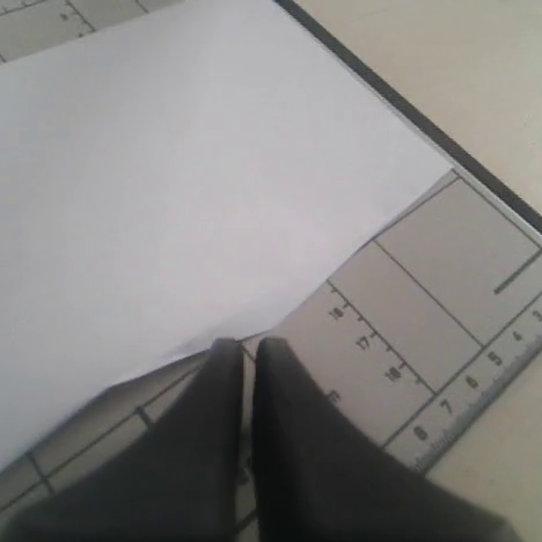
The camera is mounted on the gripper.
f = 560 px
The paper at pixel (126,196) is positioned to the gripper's left.
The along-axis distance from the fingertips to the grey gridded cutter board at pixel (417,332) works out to 2 centimetres.
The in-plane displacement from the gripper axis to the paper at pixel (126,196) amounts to 3 centimetres left and 3 centimetres up.
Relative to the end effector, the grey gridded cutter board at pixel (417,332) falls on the right.
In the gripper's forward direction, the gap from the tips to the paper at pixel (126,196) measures 4 centimetres.
